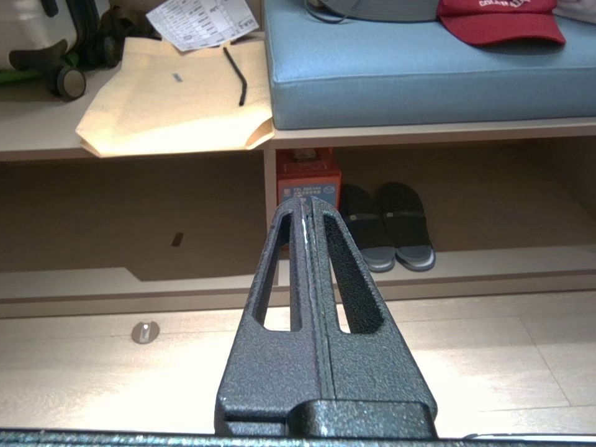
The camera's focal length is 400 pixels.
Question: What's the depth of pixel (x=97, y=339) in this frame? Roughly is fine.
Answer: 0.83 m

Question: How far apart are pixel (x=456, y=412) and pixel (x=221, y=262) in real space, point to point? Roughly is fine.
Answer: 0.55 m

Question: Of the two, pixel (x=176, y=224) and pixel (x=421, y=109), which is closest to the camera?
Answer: pixel (x=421, y=109)

